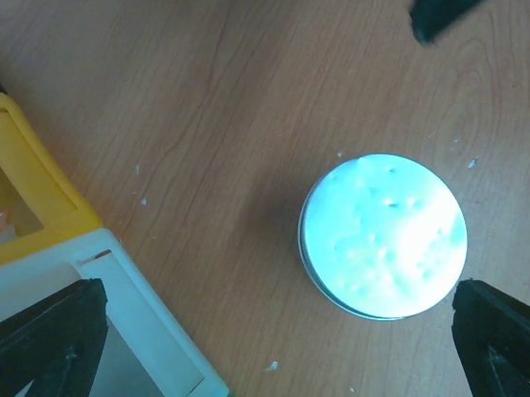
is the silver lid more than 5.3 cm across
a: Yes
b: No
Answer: a
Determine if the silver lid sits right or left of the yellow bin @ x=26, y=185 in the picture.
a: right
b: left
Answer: a
